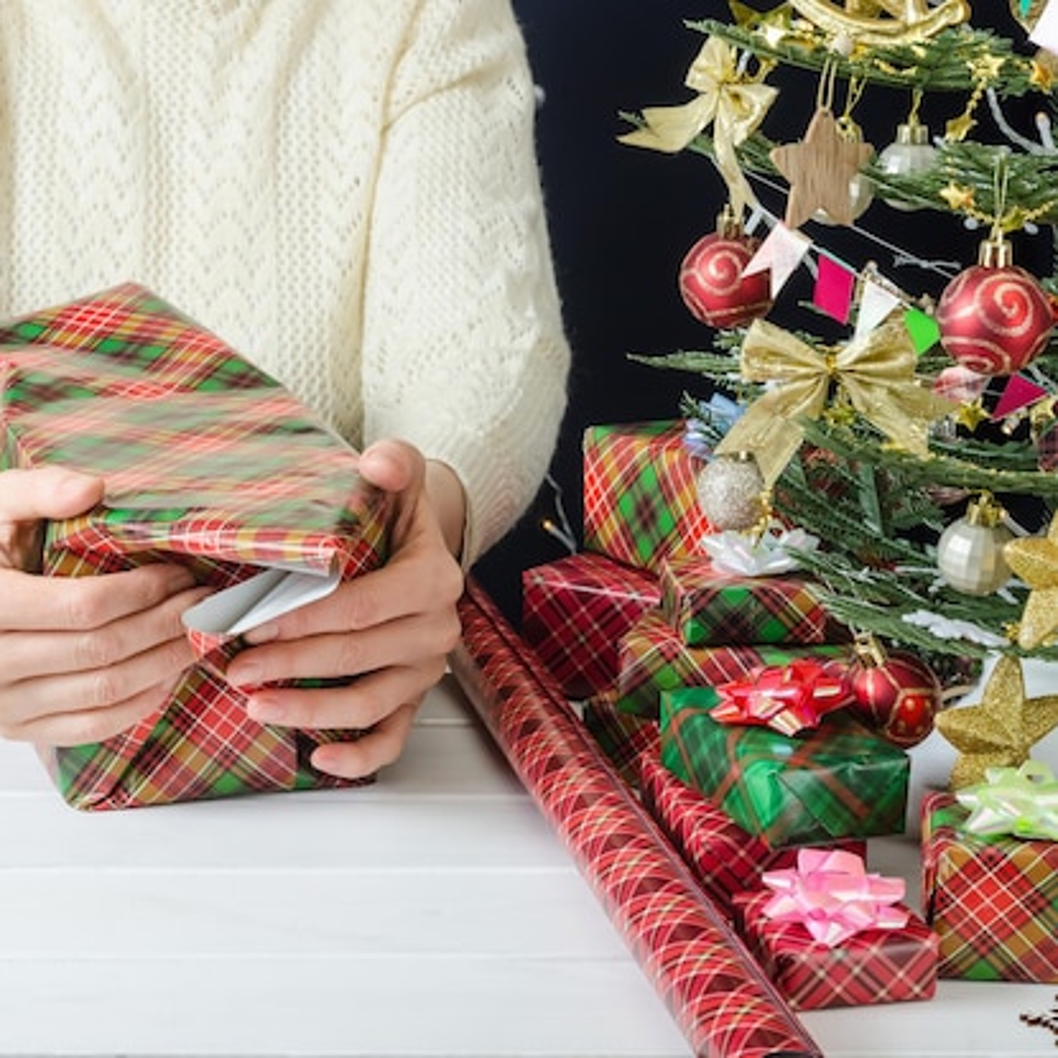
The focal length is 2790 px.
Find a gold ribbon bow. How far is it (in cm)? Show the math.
Location: (814, 383)
Edge pixels: (727, 432), (947, 401)
Size in pixels = √((947 − 727)² + (432 − 401)²) = 222 px
Physical size ≈ 11.8 cm
Depth = focal length × physical size / size in pixels = 2790 × 11.8 / 222 = 148.3 cm
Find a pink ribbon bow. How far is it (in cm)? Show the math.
Location: (834, 896)
Edge pixels: (766, 885), (906, 911)
Size in pixels = √((906 − 766)² + (911 − 885)²) = 142 px
Physical size ≈ 7.4 cm
Depth = focal length × physical size / size in pixels = 2790 × 7.4 / 142 = 145.4 cm
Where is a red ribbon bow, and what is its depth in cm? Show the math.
Location: (783, 697)
Edge pixels: (710, 712), (845, 687)
Size in pixels = √((845 − 710)² + (712 − 687)²) = 137 px
Physical size ≈ 7.7 cm
Depth = focal length × physical size / size in pixels = 2790 × 7.7 / 137 = 156.8 cm
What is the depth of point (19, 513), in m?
1.613
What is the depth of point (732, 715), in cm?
156.6
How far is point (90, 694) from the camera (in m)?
1.648
